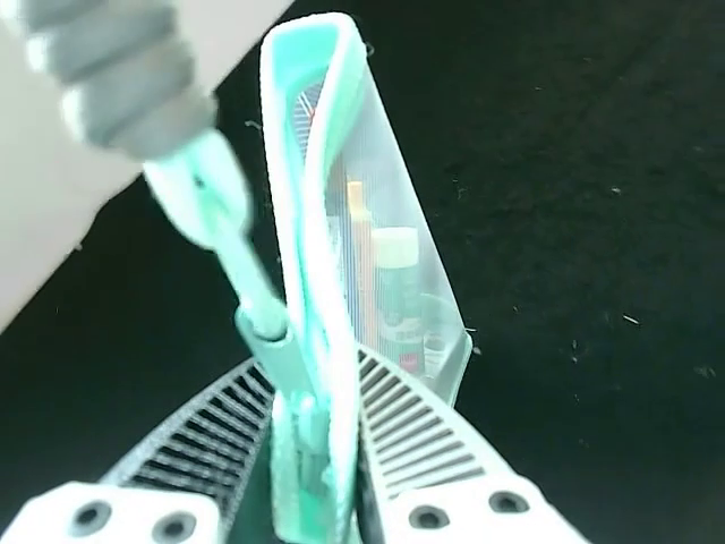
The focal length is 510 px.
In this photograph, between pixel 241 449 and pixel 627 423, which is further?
pixel 627 423

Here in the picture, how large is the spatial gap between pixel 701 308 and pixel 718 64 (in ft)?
0.553

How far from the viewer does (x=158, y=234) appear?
52.6 centimetres

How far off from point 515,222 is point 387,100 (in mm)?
170

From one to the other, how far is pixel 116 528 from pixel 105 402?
468 millimetres

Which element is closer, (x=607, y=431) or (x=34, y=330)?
(x=607, y=431)

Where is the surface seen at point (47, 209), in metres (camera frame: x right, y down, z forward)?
(-0.322, -0.064, 0.524)

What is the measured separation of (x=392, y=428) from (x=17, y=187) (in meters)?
0.532

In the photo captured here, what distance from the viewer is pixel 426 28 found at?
0.456 metres

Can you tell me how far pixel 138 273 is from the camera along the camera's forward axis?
0.519 metres

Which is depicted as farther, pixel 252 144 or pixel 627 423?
pixel 252 144

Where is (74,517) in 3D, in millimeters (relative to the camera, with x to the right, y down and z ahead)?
(-41, 35, 72)

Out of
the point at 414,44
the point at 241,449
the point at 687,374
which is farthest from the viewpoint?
the point at 414,44

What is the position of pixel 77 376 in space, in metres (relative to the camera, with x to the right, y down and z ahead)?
(-0.283, 0.104, 0.510)

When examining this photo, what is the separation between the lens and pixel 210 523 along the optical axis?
7.2 cm

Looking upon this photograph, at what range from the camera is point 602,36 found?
0.377m

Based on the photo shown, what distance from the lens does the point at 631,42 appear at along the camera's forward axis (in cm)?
36.6

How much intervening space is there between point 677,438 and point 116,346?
467 millimetres

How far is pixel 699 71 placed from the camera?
0.337 metres

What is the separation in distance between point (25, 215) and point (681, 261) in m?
0.570

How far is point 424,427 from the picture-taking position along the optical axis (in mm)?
99

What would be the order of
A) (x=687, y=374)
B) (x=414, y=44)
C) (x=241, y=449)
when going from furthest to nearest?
(x=414, y=44) > (x=687, y=374) > (x=241, y=449)

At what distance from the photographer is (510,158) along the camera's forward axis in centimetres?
37.5
